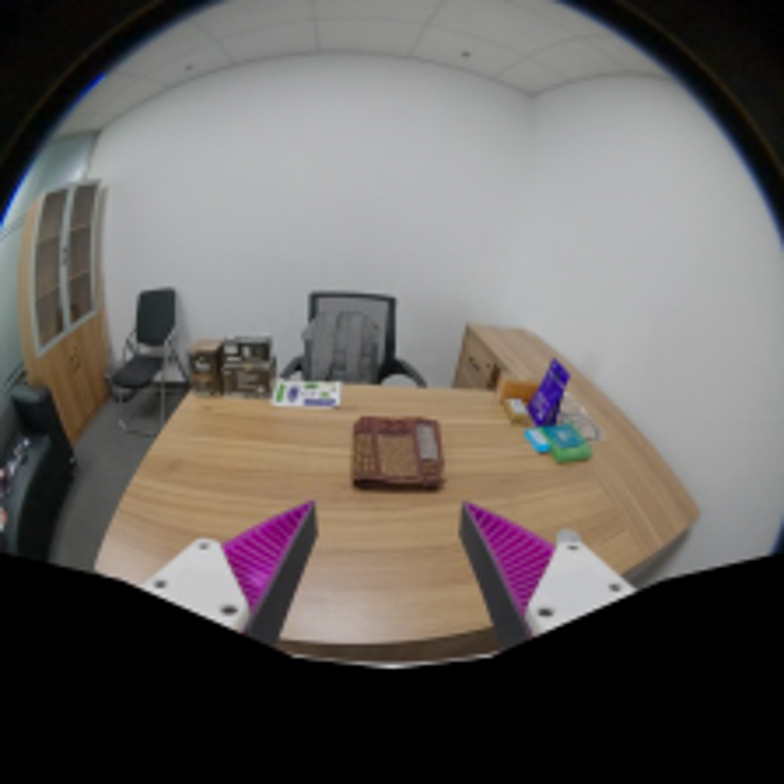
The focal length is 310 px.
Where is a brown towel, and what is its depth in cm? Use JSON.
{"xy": [386, 453], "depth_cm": 64.2}
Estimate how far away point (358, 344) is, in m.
1.291
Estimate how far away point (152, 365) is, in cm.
151.8
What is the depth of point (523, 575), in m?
0.084
